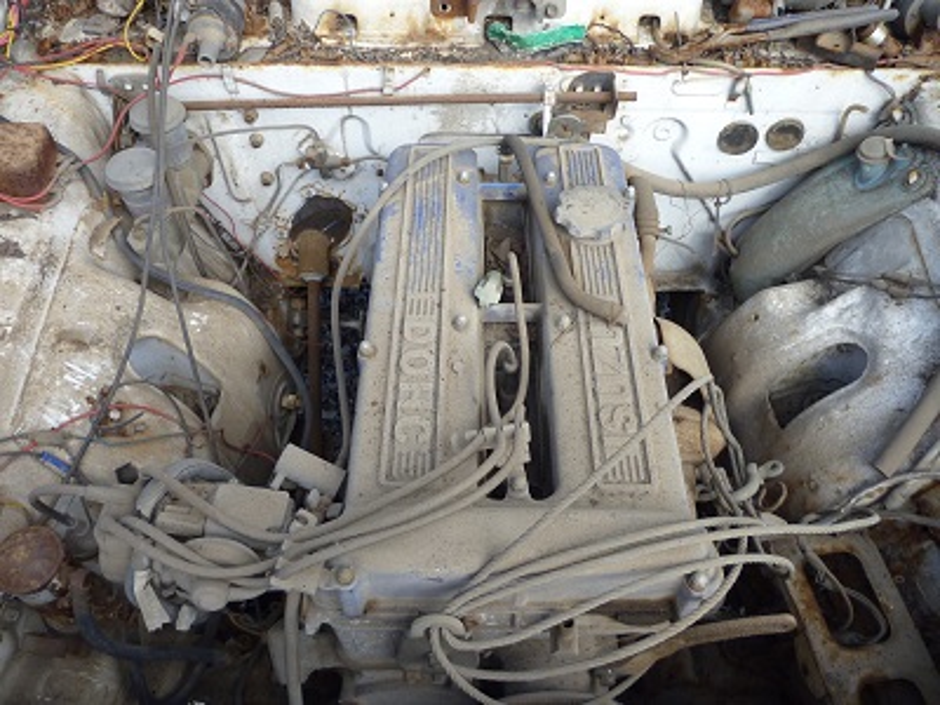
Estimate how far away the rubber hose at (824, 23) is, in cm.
98.8
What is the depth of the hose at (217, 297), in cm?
85.4
